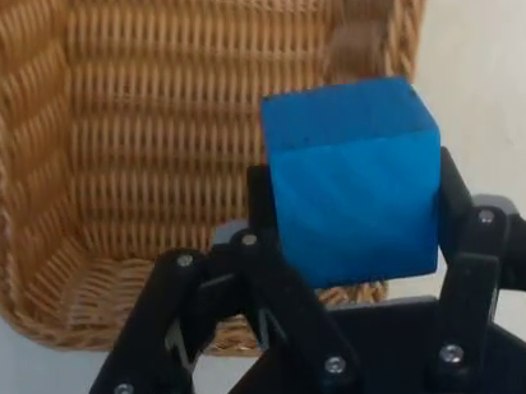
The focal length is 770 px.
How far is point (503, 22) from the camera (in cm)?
38.5
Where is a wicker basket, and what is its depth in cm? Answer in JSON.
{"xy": [121, 89], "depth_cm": 38.0}
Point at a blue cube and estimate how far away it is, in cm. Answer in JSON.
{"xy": [354, 148], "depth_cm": 19.4}
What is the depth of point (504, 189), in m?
0.423
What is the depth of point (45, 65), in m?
0.359
